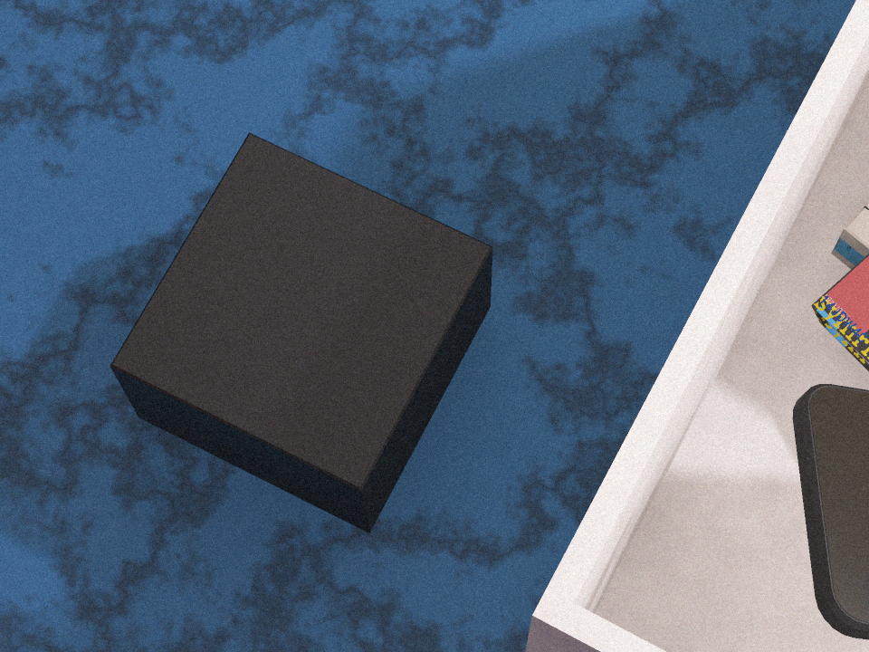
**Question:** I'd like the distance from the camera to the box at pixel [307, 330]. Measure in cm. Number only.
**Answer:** 66.6

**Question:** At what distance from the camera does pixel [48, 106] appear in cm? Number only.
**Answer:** 76.9

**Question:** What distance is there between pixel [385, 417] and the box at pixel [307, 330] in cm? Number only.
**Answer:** 4.2

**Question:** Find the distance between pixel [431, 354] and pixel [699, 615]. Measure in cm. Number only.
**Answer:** 14.1

